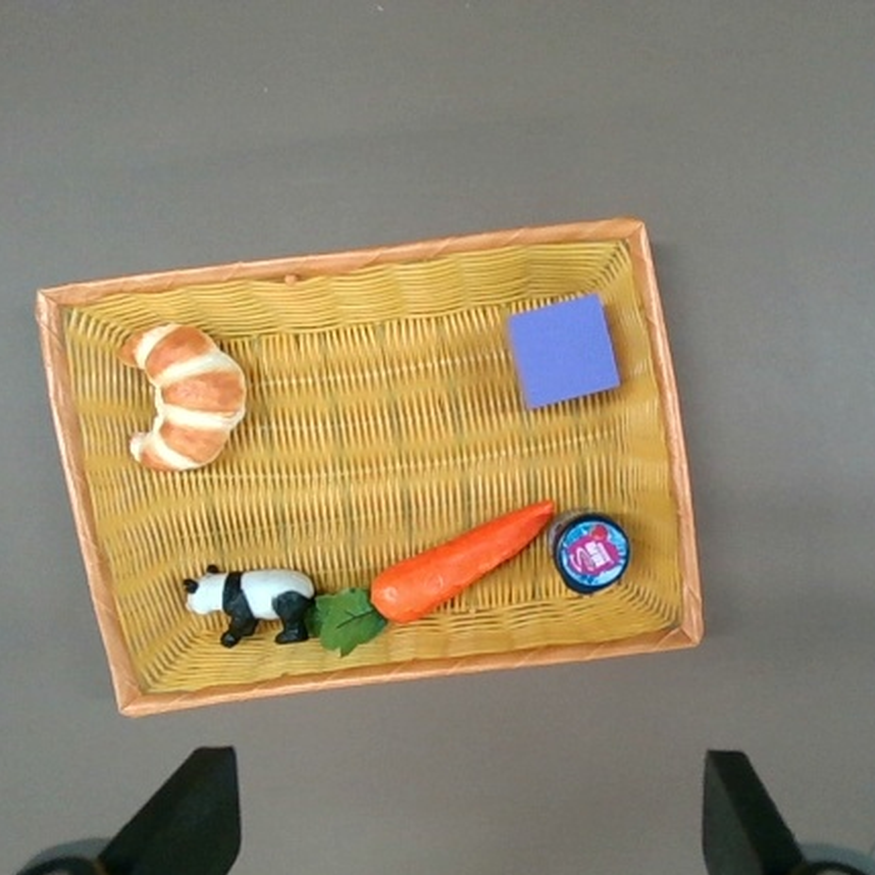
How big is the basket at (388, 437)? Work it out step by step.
Actual size ≈ 39.6 cm
Edges: (73, 503), (680, 429)
Apparent size = √((680 − 73)² + (503 − 429)²) = 611 px
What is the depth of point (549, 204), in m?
0.564
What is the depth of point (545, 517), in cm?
56.0
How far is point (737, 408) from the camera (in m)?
0.580
